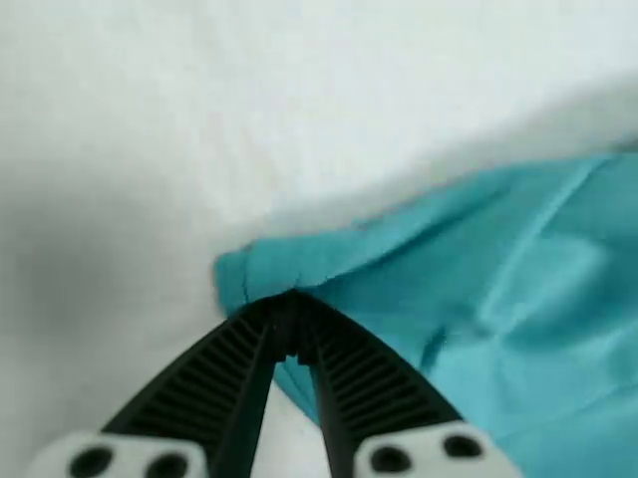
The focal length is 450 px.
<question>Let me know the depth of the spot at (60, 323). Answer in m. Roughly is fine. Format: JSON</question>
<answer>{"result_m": 0.12}</answer>
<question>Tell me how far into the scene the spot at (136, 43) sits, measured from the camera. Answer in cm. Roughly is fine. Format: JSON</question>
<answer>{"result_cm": 9}</answer>
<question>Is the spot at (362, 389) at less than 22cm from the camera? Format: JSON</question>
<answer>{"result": true}</answer>
